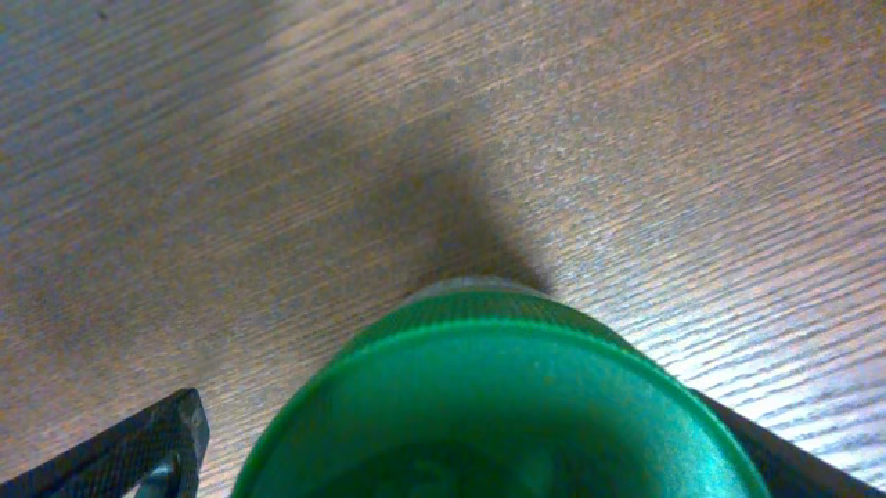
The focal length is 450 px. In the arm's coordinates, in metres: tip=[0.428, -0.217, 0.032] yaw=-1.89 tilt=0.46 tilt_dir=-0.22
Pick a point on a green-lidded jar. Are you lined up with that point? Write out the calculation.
Green-lidded jar: pixel (487, 399)
Spot straight below the gripper: (445, 368)
Error right in the image ≈ 0.007 m
Error up in the image ≈ 0.016 m, ignoring height (the point only appears below the landing spot because of the viewpoint)
Image right, in the arm's axes = (cos(yaw), sin(yaw)) = (cos(-1.89), sin(-1.89)) = (-0.314, -0.949)
Image up, in the arm's axes = (-sin(yaw), cos(yaw)) = (0.949, -0.314)
Move = error right × image right + error up × image up = 0.007 × (-0.314, -0.949) + 0.016 × (0.949, -0.314) = (0.013, -0.012) m
Goal = tip + move = (0.428, -0.217) + (0.013, -0.012) = (0.441, -0.229) m
Distance to move = √(0.013² + (-0.012)²) = 0.018 m
Lined up (within 0.02 m)? 0.018 < 0.02, so yes
